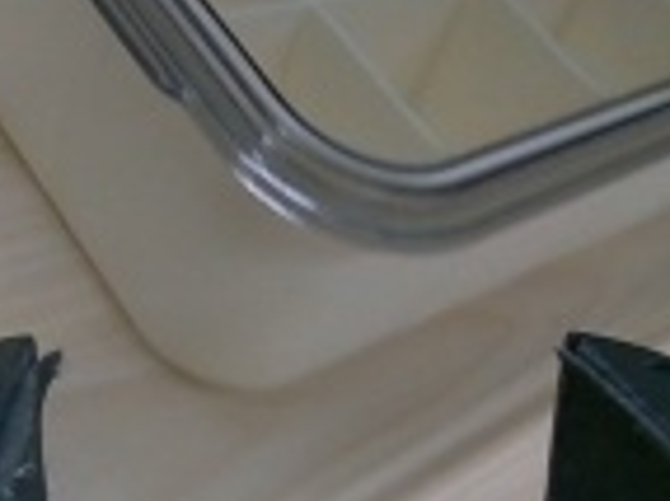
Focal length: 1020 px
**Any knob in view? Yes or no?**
No

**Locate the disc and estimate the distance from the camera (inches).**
Not found

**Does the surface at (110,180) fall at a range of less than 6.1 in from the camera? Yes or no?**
No

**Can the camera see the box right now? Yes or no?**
Yes

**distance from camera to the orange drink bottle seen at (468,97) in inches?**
Not visible

